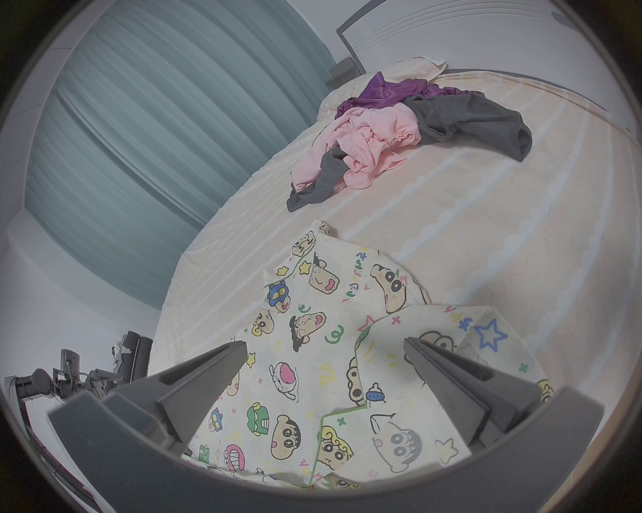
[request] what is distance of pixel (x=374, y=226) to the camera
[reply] about 9.3 inches
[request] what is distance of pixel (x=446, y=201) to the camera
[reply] about 7.3 inches
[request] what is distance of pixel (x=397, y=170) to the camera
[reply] about 10.7 inches
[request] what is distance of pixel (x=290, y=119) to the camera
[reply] about 43.8 inches
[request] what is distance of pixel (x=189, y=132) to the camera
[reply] about 35.9 inches
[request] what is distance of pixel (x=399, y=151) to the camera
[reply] about 11.5 inches
